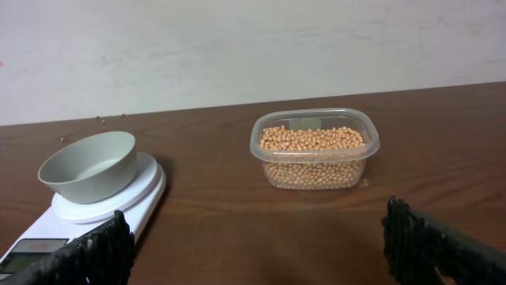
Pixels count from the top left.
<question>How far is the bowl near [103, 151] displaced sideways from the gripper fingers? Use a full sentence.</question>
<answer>The lateral move that lines the hand up with the bowl near [103, 151] is 227 millimetres left.</answer>
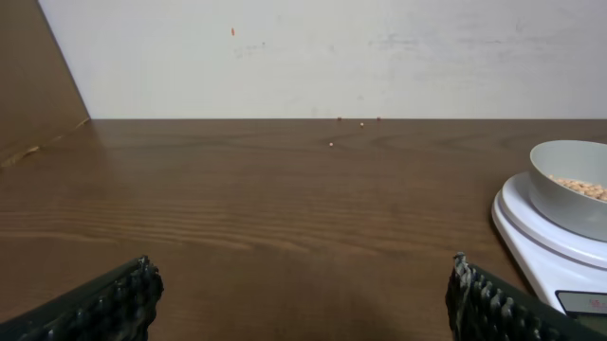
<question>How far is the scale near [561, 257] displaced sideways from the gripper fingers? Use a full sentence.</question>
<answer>The lateral move that lines the hand up with the scale near [561, 257] is 227 millimetres right.</answer>
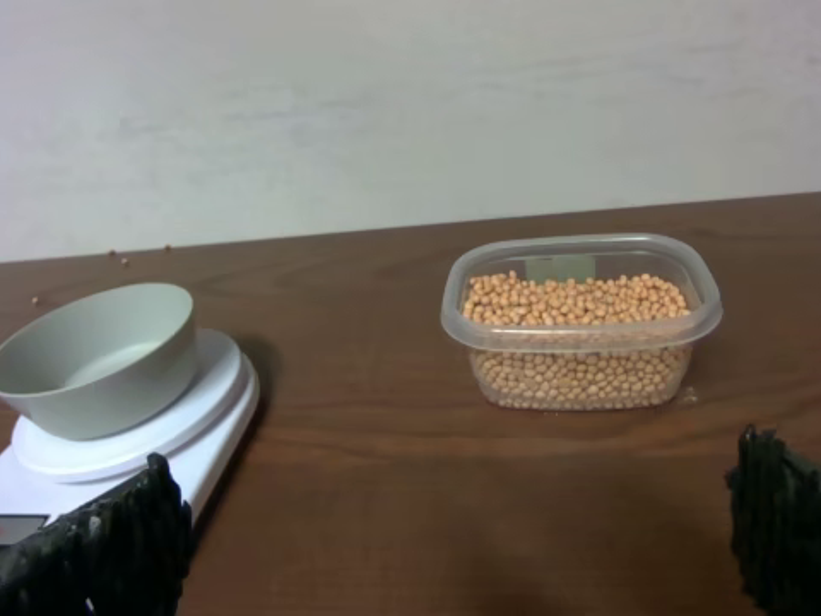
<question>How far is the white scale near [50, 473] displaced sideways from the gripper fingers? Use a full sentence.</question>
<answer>The lateral move that lines the hand up with the white scale near [50, 473] is 222 millimetres left.</answer>
